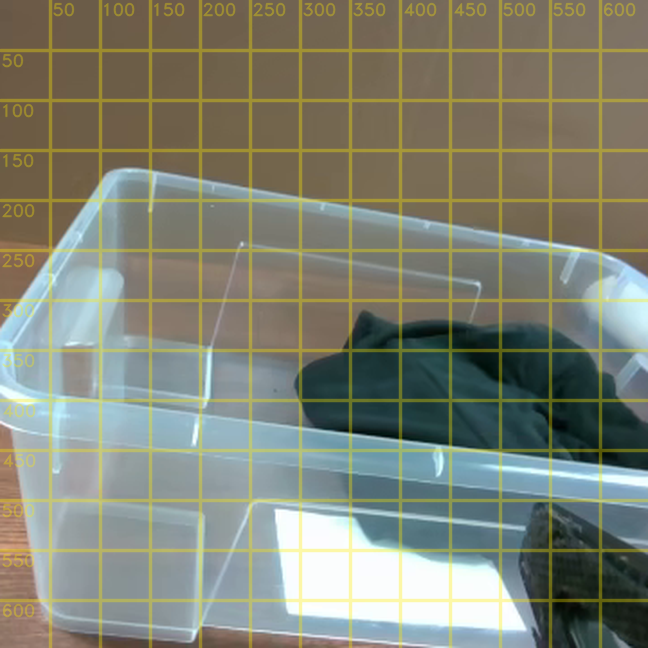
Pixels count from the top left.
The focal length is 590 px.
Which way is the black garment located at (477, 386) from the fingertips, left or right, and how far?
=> Right 0.145 m.
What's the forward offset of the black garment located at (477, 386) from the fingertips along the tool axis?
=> 0.242 m.
